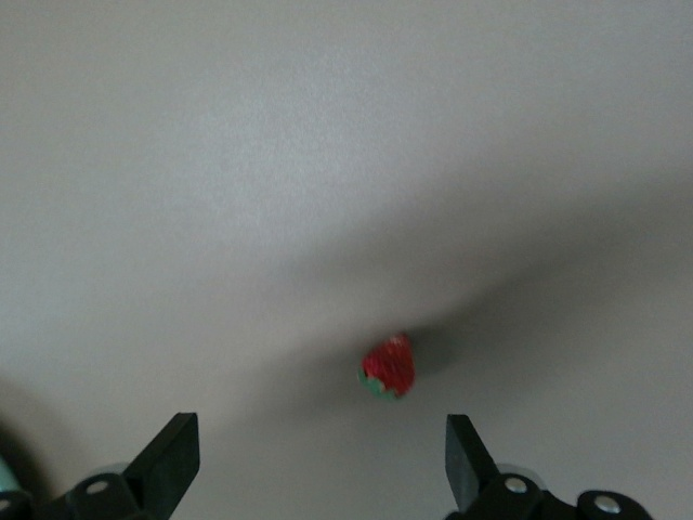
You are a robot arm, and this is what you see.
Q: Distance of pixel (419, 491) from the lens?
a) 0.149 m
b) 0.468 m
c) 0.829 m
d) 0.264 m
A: d
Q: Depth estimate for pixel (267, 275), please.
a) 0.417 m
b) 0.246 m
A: b
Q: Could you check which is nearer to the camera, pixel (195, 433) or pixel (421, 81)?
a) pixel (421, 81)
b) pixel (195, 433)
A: b
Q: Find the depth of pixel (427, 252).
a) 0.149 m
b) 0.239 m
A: b
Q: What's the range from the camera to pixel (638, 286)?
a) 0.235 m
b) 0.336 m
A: a
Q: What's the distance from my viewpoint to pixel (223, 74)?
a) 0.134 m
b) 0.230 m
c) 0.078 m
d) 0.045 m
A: b
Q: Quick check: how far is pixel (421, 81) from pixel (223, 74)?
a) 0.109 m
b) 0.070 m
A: a
